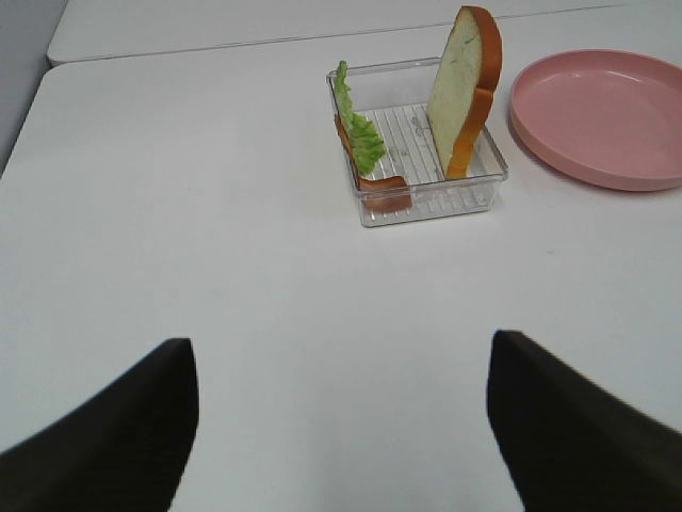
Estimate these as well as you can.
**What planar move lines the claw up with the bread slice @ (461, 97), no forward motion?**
114 millimetres right, then 19 millimetres up

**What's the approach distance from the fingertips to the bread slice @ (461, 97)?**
375 millimetres

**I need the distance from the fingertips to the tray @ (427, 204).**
355 millimetres

